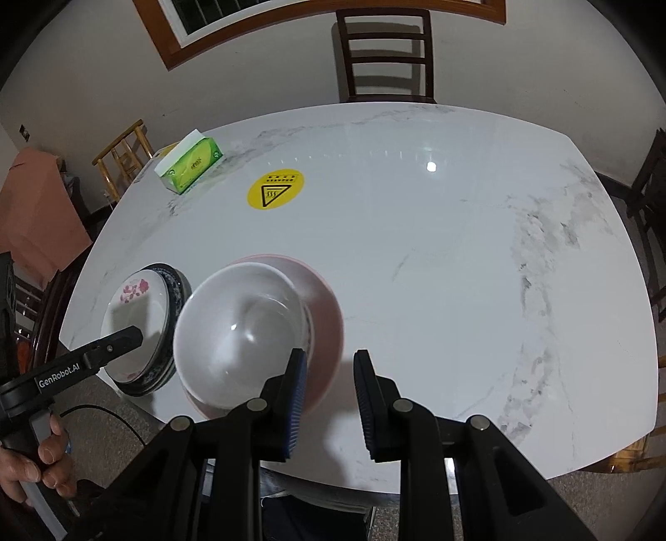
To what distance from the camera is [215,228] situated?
374mm

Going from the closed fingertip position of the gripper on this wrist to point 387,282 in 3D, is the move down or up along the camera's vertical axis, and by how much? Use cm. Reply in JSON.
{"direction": "up", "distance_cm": 4.3}

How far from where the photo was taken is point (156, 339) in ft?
0.953

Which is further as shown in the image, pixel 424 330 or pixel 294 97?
pixel 294 97

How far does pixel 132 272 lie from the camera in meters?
0.383

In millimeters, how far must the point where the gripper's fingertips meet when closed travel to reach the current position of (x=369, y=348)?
128

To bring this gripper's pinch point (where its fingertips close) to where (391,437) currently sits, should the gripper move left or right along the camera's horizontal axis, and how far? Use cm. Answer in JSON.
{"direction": "right", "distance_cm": 1.8}

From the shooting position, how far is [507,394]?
19.4 centimetres

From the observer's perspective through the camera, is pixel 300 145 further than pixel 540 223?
Yes

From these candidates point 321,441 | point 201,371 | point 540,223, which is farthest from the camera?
point 540,223

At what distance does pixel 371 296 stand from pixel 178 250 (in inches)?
12.69

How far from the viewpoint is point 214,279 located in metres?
0.201

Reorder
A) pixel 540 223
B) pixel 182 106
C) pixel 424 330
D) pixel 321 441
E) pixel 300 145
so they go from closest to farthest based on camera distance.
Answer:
pixel 321 441 → pixel 424 330 → pixel 540 223 → pixel 300 145 → pixel 182 106

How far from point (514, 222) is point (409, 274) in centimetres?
18.3

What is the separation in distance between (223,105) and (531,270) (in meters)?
1.382

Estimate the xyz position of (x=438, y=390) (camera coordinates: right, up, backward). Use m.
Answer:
(0.105, -0.099, -0.215)

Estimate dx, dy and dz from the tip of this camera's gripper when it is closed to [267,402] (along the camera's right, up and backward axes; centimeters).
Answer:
(-2.2, -0.2, 5.1)

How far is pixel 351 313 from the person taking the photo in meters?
0.268

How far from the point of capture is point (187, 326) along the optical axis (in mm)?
190

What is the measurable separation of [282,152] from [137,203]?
42.0 centimetres

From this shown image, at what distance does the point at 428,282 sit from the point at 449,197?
14.4 cm

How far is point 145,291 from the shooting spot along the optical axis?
321 mm

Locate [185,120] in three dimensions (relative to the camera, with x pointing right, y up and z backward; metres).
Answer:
(-0.784, 0.917, -1.010)

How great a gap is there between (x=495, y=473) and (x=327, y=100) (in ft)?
4.225

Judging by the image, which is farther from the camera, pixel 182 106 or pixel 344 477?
pixel 182 106

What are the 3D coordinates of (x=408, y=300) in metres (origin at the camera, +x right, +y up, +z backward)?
(0.085, -0.013, -0.262)

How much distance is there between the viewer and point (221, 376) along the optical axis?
0.643 feet
